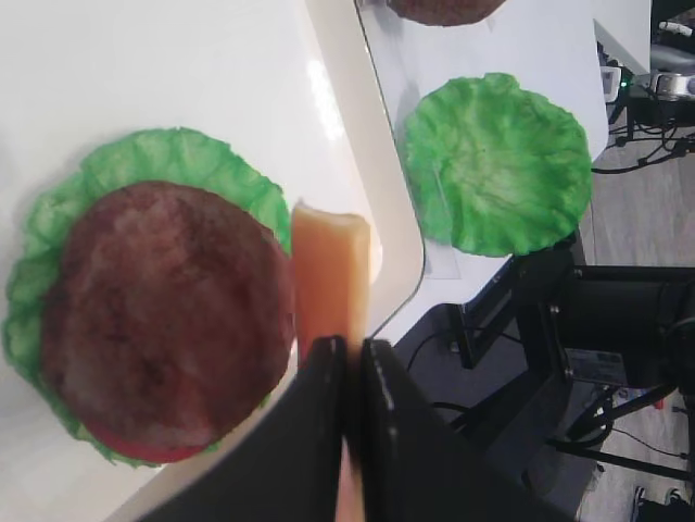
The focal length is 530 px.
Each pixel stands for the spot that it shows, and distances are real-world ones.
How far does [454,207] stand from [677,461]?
3.72 metres

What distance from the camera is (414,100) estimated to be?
1.165 feet

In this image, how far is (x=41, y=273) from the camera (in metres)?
0.17

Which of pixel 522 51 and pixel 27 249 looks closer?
pixel 27 249

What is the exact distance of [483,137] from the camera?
0.32 m

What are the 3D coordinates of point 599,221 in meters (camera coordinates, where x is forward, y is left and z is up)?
(2.807, -1.316, 0.089)

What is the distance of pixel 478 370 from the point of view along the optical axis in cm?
162.6

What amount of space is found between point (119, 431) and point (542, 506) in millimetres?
141

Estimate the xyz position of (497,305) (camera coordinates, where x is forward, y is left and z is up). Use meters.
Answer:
(1.670, -0.467, -0.209)

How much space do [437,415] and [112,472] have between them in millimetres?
171

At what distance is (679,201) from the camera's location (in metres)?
3.76

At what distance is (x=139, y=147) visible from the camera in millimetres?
189

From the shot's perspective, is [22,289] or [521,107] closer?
[22,289]

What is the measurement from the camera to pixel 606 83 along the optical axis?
1200 millimetres

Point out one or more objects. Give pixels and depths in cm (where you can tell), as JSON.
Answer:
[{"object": "patty", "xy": [164, 315], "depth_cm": 17.3}, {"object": "cheese", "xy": [331, 262]}]

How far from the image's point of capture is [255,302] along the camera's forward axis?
0.20 meters

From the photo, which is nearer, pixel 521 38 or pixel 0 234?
pixel 0 234

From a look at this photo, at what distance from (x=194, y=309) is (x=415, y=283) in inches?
6.31
